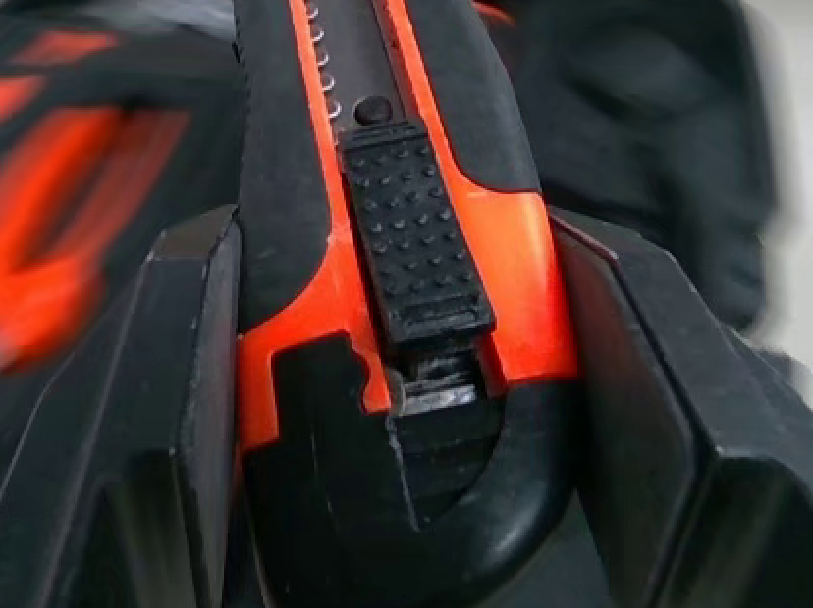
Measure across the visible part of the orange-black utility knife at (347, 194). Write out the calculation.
Actual span ≈ 3.6 cm
Opposite edges: (241, 197), (539, 190)
Span in the image = sqrt((539 - 241)^2 + (197 - 190)^2) = 298 px
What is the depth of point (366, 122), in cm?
10.6
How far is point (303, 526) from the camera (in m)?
0.07
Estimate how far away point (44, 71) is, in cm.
25.6
